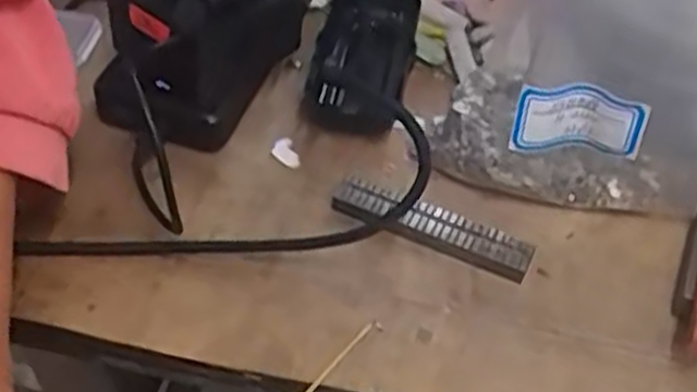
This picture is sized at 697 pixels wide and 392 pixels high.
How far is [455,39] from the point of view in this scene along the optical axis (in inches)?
19.88

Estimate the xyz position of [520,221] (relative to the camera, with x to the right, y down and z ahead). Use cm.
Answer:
(8.6, 1.3, 43.8)

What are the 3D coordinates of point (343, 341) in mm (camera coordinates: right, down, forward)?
(-2, 64, 382)

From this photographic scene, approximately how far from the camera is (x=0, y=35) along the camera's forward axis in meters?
0.333

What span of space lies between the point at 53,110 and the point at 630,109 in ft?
0.804

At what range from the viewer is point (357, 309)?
39.0cm

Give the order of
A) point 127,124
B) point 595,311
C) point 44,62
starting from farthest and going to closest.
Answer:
point 127,124
point 595,311
point 44,62

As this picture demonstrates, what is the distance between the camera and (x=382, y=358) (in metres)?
0.374

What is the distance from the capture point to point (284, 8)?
0.455 m

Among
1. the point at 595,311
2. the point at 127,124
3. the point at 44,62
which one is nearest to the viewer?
the point at 44,62

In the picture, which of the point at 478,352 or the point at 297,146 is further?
the point at 297,146

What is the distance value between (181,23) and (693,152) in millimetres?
265

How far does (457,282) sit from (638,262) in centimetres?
9.2

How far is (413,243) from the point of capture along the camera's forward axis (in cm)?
42.1

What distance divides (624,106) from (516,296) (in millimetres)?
99

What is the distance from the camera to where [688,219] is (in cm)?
43.5

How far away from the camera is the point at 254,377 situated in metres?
0.369

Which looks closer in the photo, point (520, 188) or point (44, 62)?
point (44, 62)

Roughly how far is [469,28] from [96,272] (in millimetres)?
261

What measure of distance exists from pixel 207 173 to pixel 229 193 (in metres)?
0.020

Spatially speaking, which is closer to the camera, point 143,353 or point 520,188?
point 143,353

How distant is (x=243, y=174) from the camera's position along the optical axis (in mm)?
438

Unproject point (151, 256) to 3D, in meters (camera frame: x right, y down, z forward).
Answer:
(-0.091, 0.028, 0.399)
